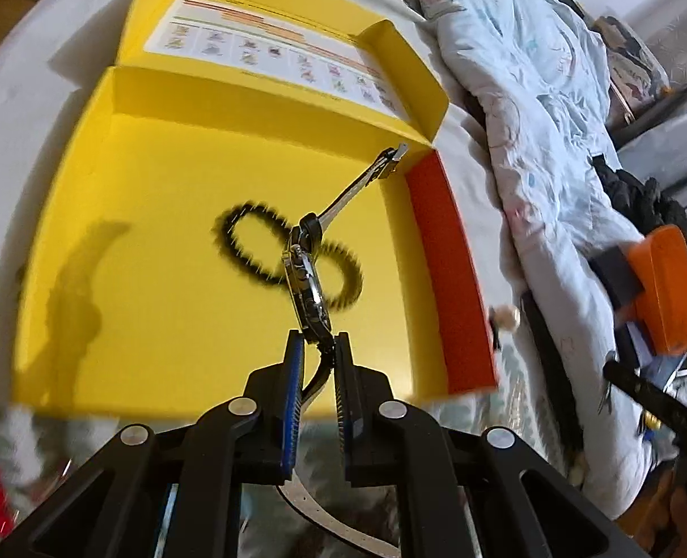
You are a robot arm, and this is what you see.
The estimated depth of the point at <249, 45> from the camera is 11.1 inches.
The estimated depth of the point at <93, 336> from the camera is 7.1 inches.
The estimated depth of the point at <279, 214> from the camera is 11.1 inches.
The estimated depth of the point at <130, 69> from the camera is 7.9 inches.
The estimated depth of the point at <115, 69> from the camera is 7.7 inches.
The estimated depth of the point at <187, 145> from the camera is 10.3 inches.
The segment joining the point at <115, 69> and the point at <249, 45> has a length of 5.6 inches.
